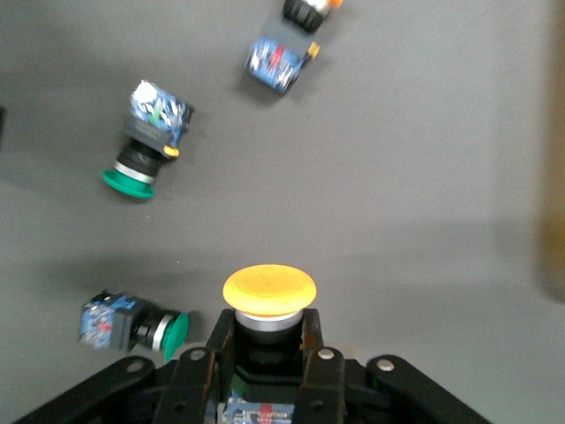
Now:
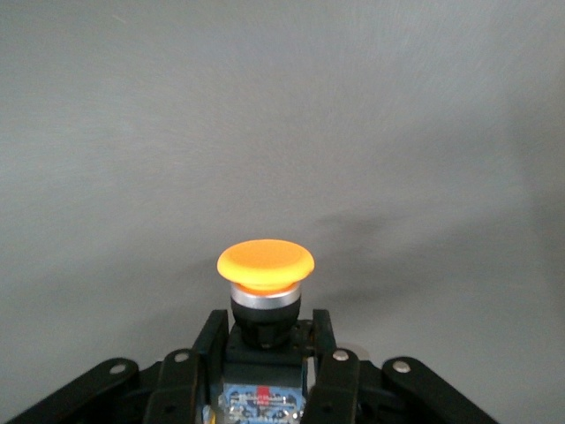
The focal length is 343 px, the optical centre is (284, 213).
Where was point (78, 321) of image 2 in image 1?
[70, 21]
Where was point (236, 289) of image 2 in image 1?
moved
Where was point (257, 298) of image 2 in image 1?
moved
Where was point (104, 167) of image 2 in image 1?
out of view
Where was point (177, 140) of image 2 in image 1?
out of view
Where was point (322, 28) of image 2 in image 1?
out of view
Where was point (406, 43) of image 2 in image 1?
out of view
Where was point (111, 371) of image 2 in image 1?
on the gripper
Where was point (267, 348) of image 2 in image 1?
moved
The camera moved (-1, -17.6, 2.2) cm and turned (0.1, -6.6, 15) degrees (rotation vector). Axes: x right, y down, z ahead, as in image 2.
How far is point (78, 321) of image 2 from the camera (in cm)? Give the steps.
Match in image 1: (70, 21)
Lens distortion: small
With the camera's turn undone = (70, 21) rotated by (-0.1, 6.6, -15) degrees = (83, 87)
Disparity in y = 87 - 321 = -234 px
Pixels from centre = 87 - 213 = -126 px
Depth = (focal length * move down - pixels from centre * move ahead) / disparity = (343 * (-17.6) - (-126) * 2.2) / (-234) = (-6036.8 - (-277.2)) / (-234) = -5759.6 / (-234) = 24.6 cm
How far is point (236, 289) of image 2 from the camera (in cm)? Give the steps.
Match in image 1: it moved, so can't triangulate
Depth by eye ~ 13.1 cm
